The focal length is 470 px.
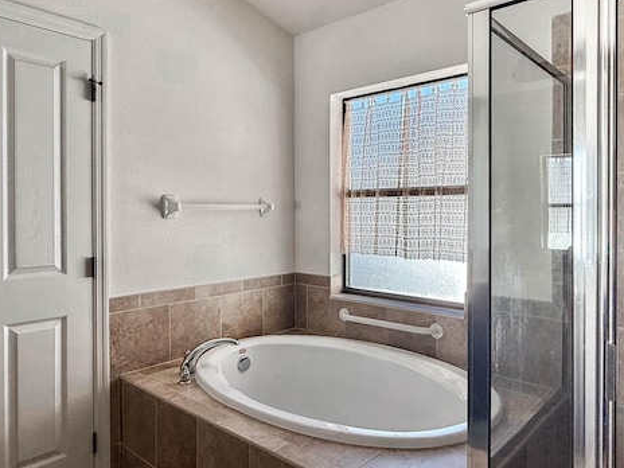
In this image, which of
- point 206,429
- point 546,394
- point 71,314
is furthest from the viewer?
point 71,314

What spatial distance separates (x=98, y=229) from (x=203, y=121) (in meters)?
0.79

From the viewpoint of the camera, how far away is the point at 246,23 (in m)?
2.73

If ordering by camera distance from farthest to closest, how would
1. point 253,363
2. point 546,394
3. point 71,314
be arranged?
point 253,363 → point 71,314 → point 546,394

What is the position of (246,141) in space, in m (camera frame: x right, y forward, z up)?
(-0.37, 2.74, 0.53)

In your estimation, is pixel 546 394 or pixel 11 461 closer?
pixel 546 394

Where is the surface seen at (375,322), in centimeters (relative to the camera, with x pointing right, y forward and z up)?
(35, 252, -48)

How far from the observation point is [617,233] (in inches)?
49.7

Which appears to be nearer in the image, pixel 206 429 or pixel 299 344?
pixel 206 429

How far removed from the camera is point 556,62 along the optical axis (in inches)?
50.5

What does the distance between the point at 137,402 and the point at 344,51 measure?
212cm

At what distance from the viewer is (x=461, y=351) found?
221 centimetres

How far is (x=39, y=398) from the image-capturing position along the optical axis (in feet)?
6.46

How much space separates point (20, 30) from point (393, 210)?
1836 millimetres

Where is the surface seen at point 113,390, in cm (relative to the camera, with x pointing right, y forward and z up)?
(-89, 217, -71)

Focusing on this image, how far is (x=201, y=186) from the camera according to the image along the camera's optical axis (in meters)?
2.51

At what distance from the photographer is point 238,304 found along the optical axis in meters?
2.69

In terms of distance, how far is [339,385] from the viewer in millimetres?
2424

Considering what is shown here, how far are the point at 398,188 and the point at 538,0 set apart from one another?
139cm

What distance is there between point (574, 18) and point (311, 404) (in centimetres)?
205

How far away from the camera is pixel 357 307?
8.75 ft

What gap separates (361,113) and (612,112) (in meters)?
1.65

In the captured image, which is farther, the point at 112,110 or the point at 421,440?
the point at 112,110
